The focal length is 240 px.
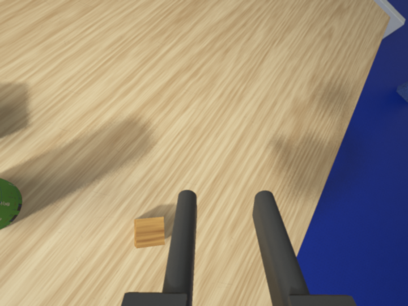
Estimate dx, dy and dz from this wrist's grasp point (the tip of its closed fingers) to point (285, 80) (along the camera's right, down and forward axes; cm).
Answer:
(13.5, -16.0, 29.4)

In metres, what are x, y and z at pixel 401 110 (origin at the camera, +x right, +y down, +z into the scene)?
(1.603, -0.347, 1.911)

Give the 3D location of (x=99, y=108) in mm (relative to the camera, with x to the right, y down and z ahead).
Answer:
(-131, -56, 295)

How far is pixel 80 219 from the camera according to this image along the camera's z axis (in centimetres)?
25.6

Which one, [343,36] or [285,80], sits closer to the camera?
[285,80]

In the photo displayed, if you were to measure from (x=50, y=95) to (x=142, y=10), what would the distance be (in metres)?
0.189

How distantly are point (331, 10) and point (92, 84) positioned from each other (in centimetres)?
54.7

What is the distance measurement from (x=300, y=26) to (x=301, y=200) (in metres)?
0.355

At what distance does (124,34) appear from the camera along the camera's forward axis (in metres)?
0.335

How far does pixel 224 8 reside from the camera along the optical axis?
0.418 meters

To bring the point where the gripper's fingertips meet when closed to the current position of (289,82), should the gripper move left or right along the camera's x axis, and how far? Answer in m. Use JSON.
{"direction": "right", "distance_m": 0.143}

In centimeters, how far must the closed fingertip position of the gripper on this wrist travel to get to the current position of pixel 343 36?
57.5

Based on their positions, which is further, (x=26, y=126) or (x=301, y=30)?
(x=301, y=30)

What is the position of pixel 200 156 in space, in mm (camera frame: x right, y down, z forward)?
(-5, 5, 326)

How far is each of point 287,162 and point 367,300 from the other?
145.0 cm

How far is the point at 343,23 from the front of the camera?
53.9 cm

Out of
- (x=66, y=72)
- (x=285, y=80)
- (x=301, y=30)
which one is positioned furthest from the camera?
(x=301, y=30)

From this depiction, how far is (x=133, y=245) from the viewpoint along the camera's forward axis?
0.878ft

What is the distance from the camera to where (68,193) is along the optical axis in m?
0.259

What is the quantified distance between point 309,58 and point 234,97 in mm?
208

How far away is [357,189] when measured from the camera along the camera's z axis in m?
1.501

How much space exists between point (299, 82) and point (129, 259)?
0.399 m

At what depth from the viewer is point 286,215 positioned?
349 mm

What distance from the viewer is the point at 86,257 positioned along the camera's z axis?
24.9 centimetres

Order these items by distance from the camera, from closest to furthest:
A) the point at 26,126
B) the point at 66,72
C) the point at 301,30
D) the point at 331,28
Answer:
the point at 26,126, the point at 66,72, the point at 301,30, the point at 331,28
